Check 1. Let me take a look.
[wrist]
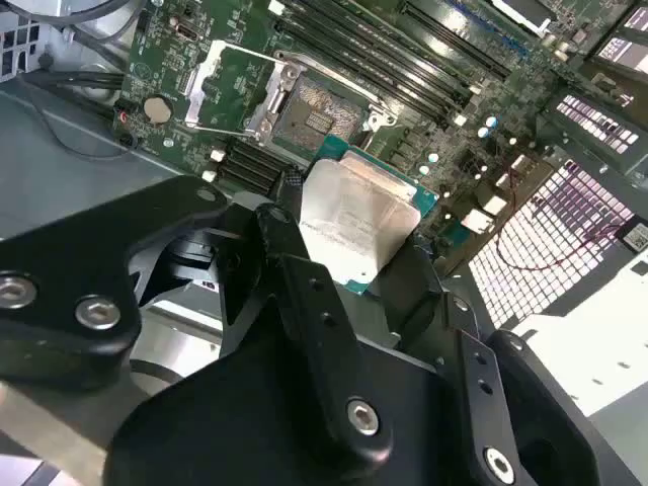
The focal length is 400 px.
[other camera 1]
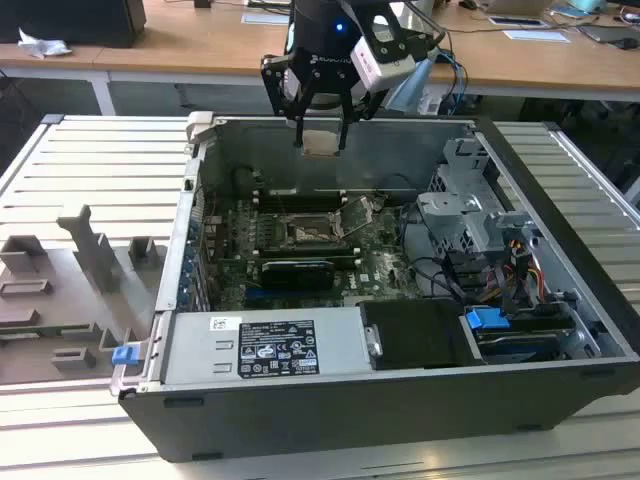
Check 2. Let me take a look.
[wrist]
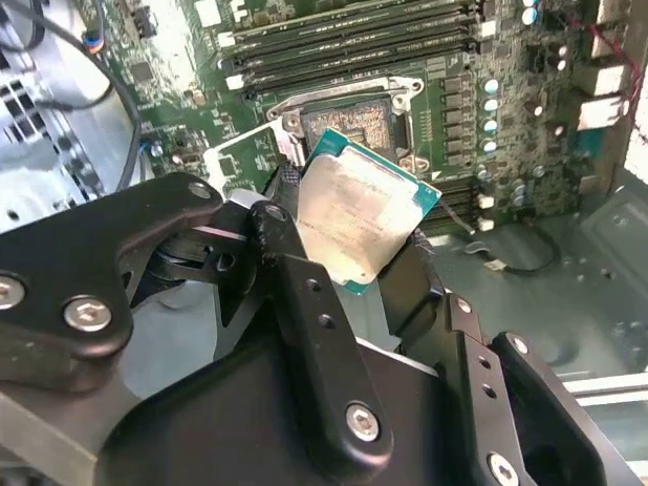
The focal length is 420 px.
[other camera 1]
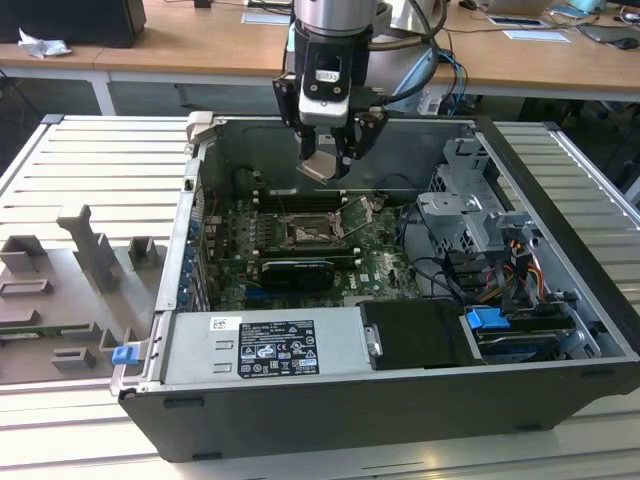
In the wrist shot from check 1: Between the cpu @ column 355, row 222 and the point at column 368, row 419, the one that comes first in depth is the point at column 368, row 419.
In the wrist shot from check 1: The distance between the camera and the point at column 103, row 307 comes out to 61 mm.
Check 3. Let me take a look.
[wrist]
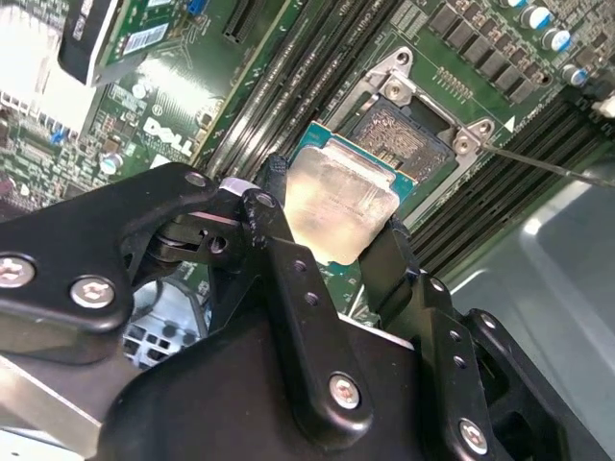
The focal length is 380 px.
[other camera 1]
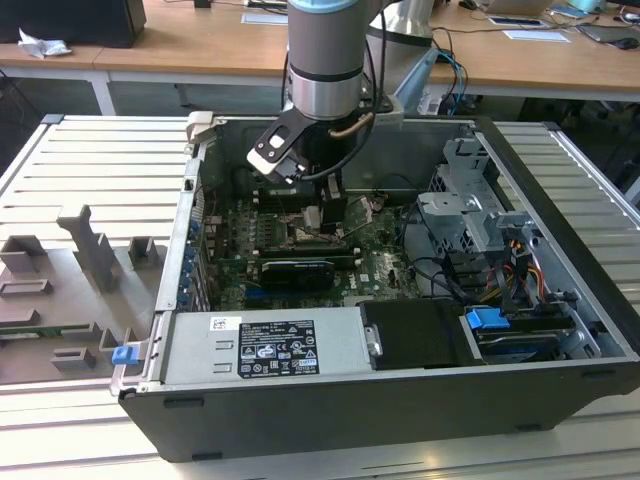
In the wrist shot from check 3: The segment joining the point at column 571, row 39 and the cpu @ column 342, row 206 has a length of 130 mm.
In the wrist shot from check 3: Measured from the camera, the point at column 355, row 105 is 184 mm away.
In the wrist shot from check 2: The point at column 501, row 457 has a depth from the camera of 69 mm.
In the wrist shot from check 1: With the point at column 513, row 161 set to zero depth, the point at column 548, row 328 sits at -73 mm.
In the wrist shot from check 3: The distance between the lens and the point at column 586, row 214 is 196 mm.
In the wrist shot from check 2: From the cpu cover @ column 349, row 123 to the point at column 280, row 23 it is 73 mm.
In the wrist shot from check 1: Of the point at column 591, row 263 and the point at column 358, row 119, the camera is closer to the point at column 591, row 263.
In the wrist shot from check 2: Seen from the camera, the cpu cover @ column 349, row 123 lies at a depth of 275 mm.
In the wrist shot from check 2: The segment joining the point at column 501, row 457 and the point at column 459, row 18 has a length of 241 mm.
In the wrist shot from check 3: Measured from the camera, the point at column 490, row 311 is 213 mm away.
